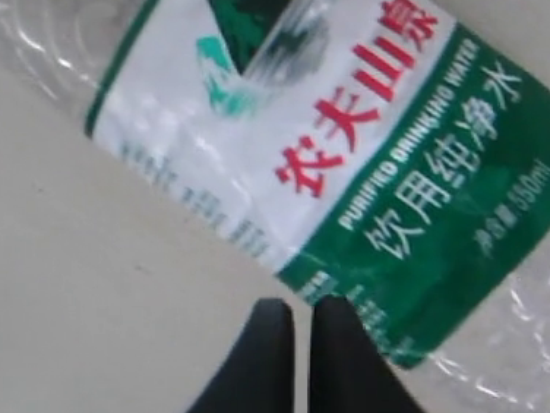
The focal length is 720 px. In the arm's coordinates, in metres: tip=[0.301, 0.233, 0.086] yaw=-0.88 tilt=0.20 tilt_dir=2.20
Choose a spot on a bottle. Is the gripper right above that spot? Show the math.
Bottle: at (353, 129)
Going straight down, the gripper lands at: (338, 242)
Gap right in the image ≈ 0.002 m
Gap up in the image ≈ 0.026 m
Image right, in the arm's axes = (cos(yaw), sin(yaw)) = (cos(-0.88), sin(-0.88)) = (0.637, -0.771)
Image up, in the arm's axes = (-sin(yaw), cos(yaw)) = (0.771, 0.637)
Move = gap right × image right + gap up × image up = 0.002 × (0.637, -0.771) + 0.026 × (0.771, 0.637) = (0.021, 0.015) m
New position = tip + move = (0.301, 0.233) + (0.021, 0.015) = (0.322, 0.248) m
Distance to move = √(0.021² + 0.015²) = 0.026 m
Lined up (within 0.02 m)? 0.026 ≥ 0.02, so no
